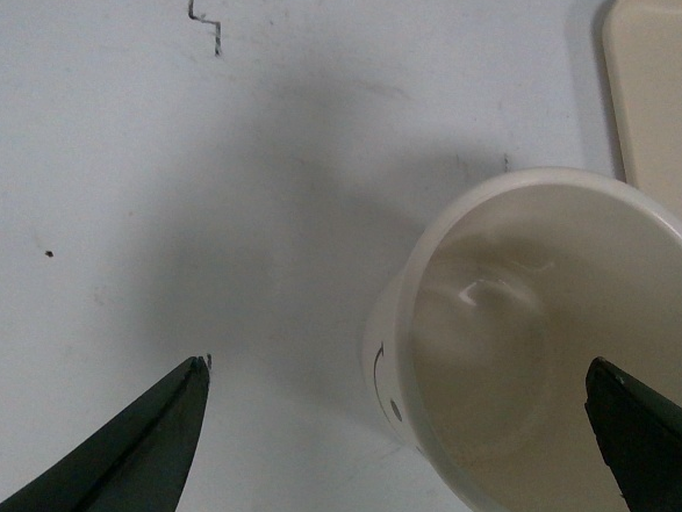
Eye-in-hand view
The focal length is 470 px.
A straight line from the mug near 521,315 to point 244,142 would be 14.3 cm long.
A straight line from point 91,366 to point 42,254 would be 5.0 cm long.
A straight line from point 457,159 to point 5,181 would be 19.6 cm long.
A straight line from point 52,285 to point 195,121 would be 9.1 cm long.
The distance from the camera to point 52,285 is 18.3 cm.
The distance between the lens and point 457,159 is 21.8 cm.
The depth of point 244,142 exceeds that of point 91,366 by 3.2 cm.
